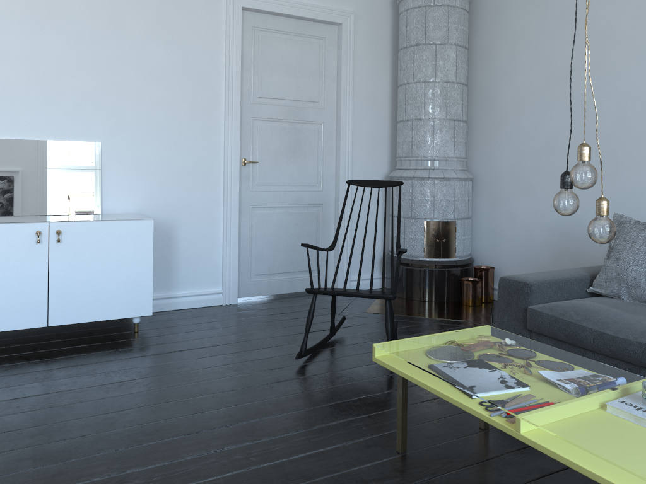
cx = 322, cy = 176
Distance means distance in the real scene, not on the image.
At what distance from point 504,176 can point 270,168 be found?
194 centimetres

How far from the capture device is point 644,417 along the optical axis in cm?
906

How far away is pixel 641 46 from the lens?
3.60 metres

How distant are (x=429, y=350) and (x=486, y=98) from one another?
6189 mm

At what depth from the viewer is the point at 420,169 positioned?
464 cm

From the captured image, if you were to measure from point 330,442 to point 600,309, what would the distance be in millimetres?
1521

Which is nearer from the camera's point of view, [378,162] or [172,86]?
[172,86]

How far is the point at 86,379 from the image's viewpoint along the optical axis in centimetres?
277

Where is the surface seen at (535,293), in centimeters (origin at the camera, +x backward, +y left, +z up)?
(-296, -113, -63)

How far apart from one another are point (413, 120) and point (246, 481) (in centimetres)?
335

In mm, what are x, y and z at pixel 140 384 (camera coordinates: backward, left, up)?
(-2710, 888, -1020)

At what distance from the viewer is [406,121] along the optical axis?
475 centimetres

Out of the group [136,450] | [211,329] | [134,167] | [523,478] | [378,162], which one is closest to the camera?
[523,478]

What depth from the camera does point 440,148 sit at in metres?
4.62

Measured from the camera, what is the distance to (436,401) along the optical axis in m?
2.56

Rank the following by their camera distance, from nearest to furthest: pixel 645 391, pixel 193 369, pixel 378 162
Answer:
pixel 645 391 < pixel 193 369 < pixel 378 162

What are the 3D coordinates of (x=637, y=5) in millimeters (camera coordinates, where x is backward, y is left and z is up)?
(-3633, -2057, 1112)

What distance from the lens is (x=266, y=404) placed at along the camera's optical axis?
2497 mm

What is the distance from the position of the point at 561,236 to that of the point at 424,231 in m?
1.04

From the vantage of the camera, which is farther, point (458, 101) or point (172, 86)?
point (458, 101)

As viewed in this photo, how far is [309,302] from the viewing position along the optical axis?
4486 mm

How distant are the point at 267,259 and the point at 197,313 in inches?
30.1

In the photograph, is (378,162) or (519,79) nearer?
(519,79)
